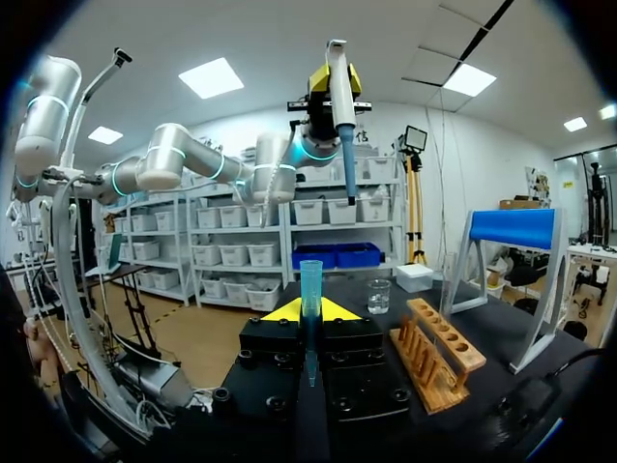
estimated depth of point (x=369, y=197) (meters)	1.8
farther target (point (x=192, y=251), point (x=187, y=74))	point (x=192, y=251)
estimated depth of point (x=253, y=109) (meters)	2.5
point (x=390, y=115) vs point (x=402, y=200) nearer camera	point (x=402, y=200)
